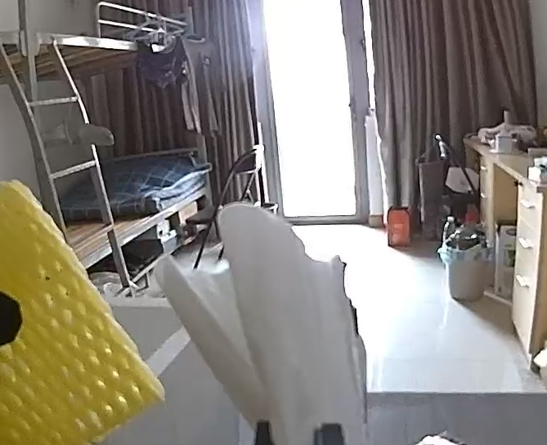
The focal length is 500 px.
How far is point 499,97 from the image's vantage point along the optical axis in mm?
3402

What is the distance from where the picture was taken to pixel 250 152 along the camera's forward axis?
3028 millimetres

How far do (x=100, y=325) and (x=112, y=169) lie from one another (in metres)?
3.76

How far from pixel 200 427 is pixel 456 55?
11.908ft

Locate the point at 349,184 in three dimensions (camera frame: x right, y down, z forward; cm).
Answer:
(60.2, -31.0, 398.1)

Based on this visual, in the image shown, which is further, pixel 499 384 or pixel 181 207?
pixel 181 207

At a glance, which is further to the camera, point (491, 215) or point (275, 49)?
point (275, 49)

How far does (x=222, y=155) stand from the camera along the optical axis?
389.3cm

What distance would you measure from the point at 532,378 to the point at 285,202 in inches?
106.16

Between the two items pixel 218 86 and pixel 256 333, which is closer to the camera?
pixel 256 333

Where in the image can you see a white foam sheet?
(287, 307)

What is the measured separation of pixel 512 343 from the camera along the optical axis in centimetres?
199.0

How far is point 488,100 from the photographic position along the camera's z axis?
3.42 m

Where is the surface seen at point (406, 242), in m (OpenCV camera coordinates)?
(0.933, 0.128, 3.444)

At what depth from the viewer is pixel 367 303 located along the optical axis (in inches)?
101.06

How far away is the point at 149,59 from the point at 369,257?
1.89 m

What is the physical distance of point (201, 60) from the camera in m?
3.64

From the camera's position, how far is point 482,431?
422mm
